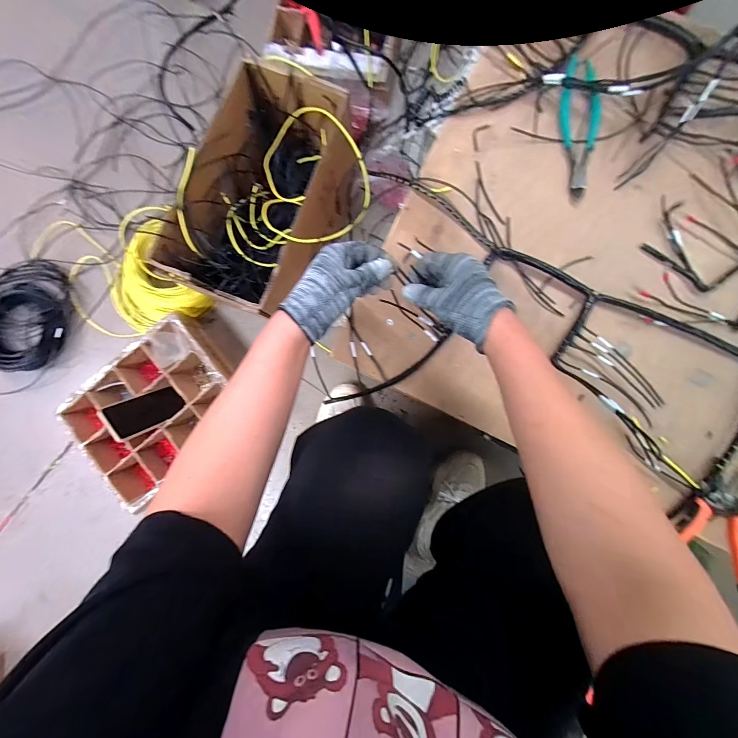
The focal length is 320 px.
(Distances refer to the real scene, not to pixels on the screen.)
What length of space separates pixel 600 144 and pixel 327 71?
1.893 feet

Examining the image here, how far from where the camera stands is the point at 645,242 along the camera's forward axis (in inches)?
17.61

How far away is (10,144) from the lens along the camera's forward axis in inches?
33.73

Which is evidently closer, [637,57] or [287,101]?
[637,57]

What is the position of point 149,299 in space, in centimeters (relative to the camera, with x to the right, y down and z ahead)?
(-51.5, -16.2, 76.2)

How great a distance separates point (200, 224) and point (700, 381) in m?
0.809

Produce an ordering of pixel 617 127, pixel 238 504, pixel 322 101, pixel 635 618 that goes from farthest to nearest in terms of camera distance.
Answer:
pixel 322 101, pixel 617 127, pixel 238 504, pixel 635 618

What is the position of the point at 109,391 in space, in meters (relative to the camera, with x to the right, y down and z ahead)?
(-0.576, 0.049, 0.721)

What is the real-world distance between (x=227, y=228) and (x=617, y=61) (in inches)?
25.53

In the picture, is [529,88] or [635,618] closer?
[635,618]

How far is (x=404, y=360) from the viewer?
17.99 inches

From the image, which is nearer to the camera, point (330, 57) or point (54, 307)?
point (330, 57)

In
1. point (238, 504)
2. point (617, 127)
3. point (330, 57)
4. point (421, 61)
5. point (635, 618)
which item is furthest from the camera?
point (421, 61)

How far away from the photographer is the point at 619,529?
233 millimetres

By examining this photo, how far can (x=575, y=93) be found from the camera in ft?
1.487

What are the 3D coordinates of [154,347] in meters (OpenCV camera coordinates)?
(-0.450, -0.044, 0.683)

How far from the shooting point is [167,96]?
0.805 m

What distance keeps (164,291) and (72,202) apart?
15.01 inches

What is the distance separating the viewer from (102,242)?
804 mm

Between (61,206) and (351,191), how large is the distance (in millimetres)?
739

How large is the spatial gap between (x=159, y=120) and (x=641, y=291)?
1.090m

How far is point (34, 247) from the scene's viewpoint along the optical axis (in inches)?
31.63

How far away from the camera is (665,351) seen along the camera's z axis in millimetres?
435
